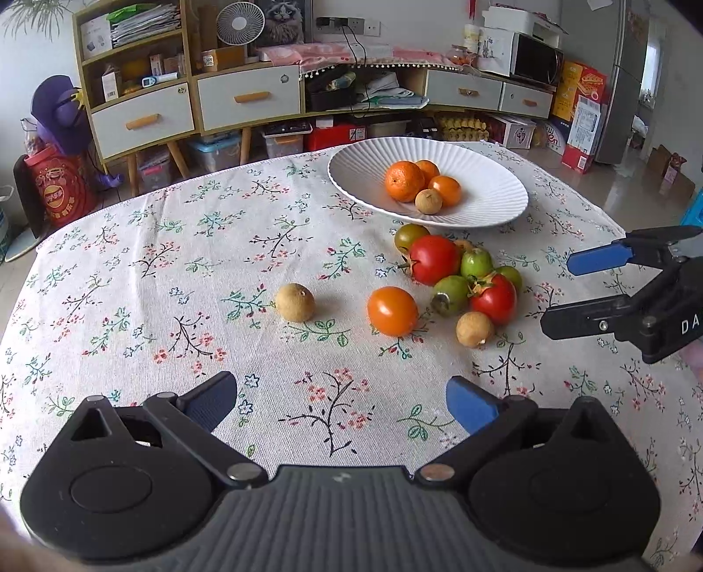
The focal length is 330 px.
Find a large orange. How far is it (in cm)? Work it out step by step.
Location: (404, 177)
Opposite edges: (388, 167), (418, 192)
Apparent size = sqrt((418 - 388)^2 + (192 - 167)^2) = 39 px
True size ≈ 3.9 cm
Distance from the camera = focal length * true size / apparent size = 330 * 3.9 / 39 = 33.0 cm
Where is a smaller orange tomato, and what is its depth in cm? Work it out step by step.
Location: (391, 308)
Opposite edges: (367, 311), (418, 311)
Apparent size = 418 - 367 = 51 px
True size ≈ 3.2 cm
Distance from the camera = focal length * true size / apparent size = 330 * 3.2 / 51 = 20.7 cm
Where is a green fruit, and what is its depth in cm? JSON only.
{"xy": [450, 298], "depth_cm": 21.6}
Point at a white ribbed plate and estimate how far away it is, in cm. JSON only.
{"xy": [494, 199], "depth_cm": 30.6}
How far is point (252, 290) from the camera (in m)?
0.243
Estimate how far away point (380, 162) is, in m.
0.361
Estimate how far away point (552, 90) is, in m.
1.317
